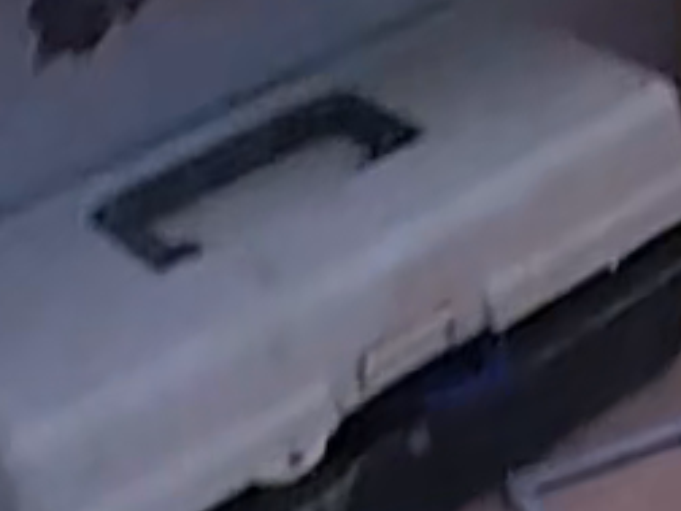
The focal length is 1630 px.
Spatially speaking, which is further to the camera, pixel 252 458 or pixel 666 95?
pixel 666 95

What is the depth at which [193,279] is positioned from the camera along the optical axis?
26.22 inches

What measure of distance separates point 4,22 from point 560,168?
232mm

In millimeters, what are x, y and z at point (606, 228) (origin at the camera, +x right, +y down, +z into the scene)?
(118, -12, 721)

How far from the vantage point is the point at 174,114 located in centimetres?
74.8

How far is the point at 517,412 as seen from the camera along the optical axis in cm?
73.7

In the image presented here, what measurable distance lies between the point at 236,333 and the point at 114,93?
137 millimetres

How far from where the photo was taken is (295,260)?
66.1 cm

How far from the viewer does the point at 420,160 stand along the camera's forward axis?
2.353 feet

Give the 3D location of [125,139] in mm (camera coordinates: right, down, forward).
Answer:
(-94, -51, 736)

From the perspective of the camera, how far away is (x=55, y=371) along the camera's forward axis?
62.9 cm

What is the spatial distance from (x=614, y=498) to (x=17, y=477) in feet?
0.953

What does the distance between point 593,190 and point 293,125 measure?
0.148 metres

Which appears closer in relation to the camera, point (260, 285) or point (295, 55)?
point (260, 285)

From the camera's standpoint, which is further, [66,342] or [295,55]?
[295,55]

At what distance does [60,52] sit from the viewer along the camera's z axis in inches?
26.22

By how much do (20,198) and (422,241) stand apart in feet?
0.587

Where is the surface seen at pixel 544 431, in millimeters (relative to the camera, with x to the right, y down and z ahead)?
(95, 82, 756)

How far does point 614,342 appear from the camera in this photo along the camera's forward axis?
0.767 m

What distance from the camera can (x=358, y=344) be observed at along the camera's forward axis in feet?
2.187

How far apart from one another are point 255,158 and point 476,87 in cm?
10.8
